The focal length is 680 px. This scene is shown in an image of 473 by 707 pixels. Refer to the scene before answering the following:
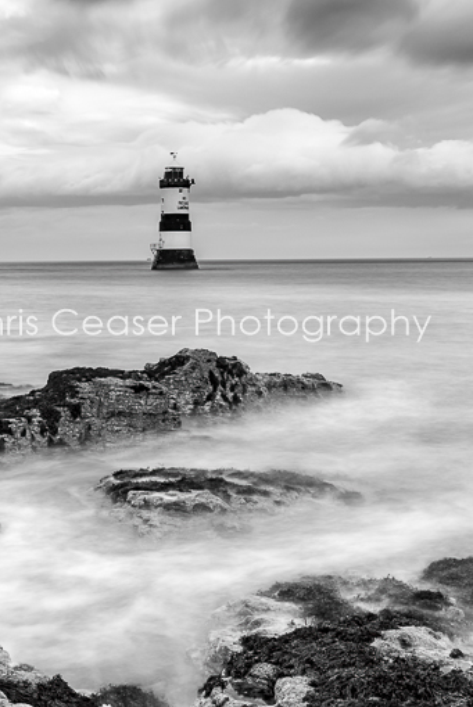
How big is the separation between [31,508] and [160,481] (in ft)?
6.53

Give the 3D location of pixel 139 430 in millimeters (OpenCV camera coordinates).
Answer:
(-2042, 1606, 14197)

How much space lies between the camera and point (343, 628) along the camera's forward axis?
6370 mm

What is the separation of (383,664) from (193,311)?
39.3 meters

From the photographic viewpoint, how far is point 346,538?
9.55m

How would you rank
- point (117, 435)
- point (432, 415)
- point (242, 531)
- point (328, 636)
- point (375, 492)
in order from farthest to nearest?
point (432, 415) → point (117, 435) → point (375, 492) → point (242, 531) → point (328, 636)

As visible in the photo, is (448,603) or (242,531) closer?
(448,603)

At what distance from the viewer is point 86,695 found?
5712 millimetres

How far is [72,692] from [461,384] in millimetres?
17366

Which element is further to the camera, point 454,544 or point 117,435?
point 117,435

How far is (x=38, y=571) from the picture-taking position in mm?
8141

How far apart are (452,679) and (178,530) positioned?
14.4 ft

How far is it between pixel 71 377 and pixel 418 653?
10557mm

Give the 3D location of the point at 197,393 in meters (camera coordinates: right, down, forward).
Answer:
(-0.91, 0.90, 15.60)

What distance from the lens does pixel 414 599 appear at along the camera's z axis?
770cm

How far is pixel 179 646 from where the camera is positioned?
22.3ft

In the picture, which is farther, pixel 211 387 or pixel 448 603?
pixel 211 387

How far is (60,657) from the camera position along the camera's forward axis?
6515 millimetres

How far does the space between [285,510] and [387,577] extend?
2266 mm

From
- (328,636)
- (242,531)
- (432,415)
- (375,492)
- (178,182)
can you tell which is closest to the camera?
(328,636)

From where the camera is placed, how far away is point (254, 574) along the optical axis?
829 cm

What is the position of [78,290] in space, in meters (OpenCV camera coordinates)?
(-17.31, -6.88, 73.03)

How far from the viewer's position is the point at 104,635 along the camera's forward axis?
22.8ft
